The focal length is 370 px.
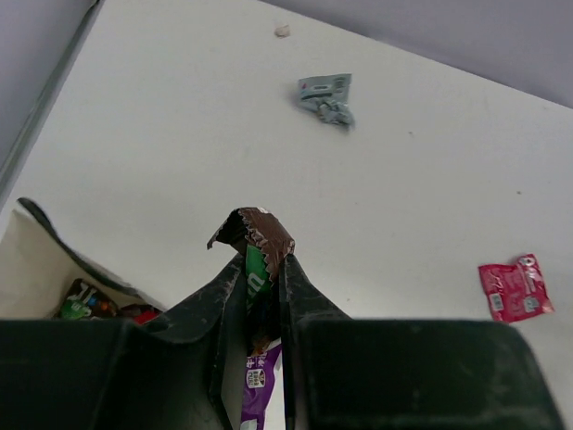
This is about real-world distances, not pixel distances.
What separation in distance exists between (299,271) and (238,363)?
35mm

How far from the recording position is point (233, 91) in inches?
21.16

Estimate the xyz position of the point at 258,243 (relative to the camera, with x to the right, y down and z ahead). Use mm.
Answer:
(-11, 11, 137)

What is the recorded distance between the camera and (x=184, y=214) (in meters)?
0.462

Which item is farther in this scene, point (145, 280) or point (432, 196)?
point (432, 196)

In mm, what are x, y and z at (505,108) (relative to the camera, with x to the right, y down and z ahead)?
(392, -190, 656)

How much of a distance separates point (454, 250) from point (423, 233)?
0.054 m

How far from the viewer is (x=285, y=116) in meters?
0.545

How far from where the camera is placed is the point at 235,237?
14.9cm

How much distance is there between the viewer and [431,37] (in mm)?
623

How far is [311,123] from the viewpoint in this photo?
1.806ft

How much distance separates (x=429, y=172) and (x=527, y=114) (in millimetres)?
260

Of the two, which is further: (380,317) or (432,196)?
(432,196)

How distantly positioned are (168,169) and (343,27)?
1.319 feet

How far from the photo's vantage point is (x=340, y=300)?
0.473 m

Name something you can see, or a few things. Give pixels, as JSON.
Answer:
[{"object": "purple snack packet", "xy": [257, 385]}]

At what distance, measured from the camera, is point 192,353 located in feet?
0.177

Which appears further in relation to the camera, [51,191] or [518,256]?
[518,256]
